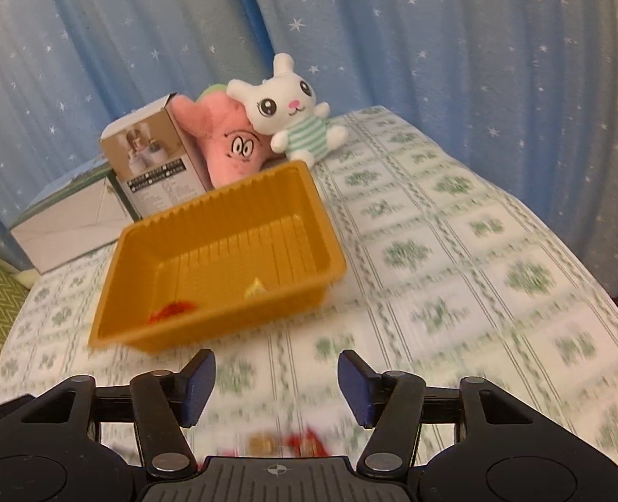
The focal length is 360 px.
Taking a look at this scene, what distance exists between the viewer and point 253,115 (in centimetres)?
52.6

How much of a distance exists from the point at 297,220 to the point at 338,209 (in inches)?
2.21

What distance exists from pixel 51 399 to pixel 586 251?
4.383ft

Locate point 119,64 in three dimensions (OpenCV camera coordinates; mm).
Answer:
(-455, -473, 722)

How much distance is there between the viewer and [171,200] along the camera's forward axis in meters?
0.598

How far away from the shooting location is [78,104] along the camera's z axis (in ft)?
2.468

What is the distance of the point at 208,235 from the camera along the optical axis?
1.561 feet

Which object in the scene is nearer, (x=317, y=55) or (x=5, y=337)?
(x=317, y=55)

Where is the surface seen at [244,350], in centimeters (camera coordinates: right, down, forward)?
(-6.3, 9.7, 34.1)

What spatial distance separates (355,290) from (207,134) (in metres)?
0.374

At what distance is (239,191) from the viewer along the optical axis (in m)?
0.453

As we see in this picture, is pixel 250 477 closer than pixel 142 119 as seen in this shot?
Yes

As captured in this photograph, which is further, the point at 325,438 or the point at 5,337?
the point at 5,337

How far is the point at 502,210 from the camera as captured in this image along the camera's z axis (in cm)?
38.5

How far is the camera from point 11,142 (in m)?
0.828

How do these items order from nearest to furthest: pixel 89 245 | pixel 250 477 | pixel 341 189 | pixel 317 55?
pixel 250 477 < pixel 341 189 < pixel 89 245 < pixel 317 55

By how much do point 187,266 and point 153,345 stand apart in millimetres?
142

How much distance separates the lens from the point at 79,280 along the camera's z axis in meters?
0.538

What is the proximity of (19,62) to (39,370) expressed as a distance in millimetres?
830

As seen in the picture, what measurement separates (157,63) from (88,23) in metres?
0.237

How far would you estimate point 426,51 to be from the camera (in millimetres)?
680

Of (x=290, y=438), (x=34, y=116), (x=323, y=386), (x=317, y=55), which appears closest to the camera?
(x=290, y=438)

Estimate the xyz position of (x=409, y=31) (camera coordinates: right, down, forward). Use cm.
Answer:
(22.4, -47.2, 65.6)
